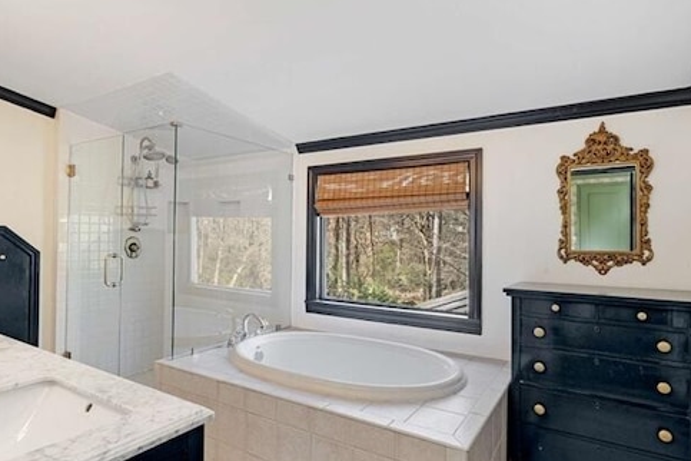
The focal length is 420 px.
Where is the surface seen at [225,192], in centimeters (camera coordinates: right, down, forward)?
(-102, -32, 359)

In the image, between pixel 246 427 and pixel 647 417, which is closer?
pixel 647 417

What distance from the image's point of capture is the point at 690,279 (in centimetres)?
216

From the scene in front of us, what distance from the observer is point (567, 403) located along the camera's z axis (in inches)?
79.0

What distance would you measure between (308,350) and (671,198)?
2.46m

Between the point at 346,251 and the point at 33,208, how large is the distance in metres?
2.40

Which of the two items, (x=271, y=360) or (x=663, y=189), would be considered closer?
(x=663, y=189)

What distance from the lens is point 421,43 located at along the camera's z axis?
6.62ft

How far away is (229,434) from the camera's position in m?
2.27

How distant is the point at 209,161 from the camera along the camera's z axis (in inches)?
140

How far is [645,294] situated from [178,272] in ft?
10.7

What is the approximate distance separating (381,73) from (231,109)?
3.90 ft

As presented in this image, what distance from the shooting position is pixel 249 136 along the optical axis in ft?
11.2

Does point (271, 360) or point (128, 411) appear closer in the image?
point (128, 411)

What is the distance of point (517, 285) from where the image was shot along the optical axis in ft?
7.74

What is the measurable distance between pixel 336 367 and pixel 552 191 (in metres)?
1.87

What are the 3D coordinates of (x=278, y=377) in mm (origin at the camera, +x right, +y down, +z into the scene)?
(-363, 795, 2286)

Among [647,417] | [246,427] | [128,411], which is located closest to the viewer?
[128,411]

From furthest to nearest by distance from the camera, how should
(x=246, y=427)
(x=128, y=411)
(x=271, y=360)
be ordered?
(x=271, y=360) → (x=246, y=427) → (x=128, y=411)

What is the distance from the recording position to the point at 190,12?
1943mm

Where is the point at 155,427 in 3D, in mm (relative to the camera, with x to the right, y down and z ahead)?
(-470, 487, 1050)

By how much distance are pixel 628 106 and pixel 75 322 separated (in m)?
4.12

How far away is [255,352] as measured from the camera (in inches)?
111
